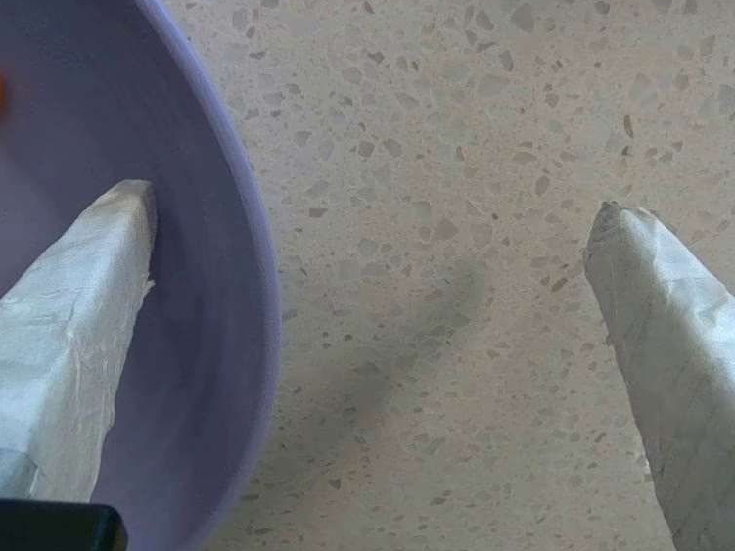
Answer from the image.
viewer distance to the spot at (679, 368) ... 0.097 metres
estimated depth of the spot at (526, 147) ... 0.141 metres
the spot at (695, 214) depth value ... 0.156 metres
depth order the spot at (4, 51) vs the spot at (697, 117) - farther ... the spot at (697, 117)
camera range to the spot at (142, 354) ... 0.148 metres
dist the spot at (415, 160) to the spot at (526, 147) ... 0.025 metres
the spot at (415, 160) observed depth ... 0.138 metres
